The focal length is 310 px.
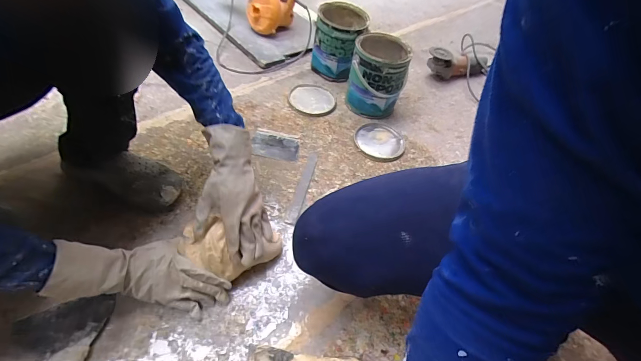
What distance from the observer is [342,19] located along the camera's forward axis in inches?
47.26

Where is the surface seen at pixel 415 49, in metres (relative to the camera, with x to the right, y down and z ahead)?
(0.442, -0.607, 1.451)

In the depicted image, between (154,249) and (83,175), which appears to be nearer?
(154,249)

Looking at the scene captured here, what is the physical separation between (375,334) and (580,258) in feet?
1.55

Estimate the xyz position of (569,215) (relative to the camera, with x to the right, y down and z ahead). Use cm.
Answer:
(13.5, 1.9, 16.5)

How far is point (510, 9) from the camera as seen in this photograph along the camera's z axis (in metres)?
0.18

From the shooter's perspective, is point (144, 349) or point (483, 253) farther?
point (144, 349)

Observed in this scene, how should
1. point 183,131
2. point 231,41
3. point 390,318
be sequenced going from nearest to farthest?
point 390,318, point 183,131, point 231,41

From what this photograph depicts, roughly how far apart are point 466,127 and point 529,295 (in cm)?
94.6

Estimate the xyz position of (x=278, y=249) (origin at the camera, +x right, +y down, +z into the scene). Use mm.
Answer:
(-85, 141, 639)

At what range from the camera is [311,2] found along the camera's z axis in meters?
1.83

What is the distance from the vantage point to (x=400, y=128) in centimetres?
99.6

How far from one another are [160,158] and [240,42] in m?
0.68

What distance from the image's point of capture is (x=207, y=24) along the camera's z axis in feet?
4.89

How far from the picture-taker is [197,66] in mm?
626

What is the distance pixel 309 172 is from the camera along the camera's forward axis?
0.83 meters

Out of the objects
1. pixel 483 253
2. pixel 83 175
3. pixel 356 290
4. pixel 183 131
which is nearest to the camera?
pixel 483 253

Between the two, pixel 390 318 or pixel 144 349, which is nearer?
pixel 144 349

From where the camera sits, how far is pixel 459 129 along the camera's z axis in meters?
1.04

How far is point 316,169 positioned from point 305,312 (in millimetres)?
371

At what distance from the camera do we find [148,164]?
29.37 inches

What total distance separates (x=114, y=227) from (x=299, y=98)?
24.66 inches

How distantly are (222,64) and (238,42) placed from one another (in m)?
0.16
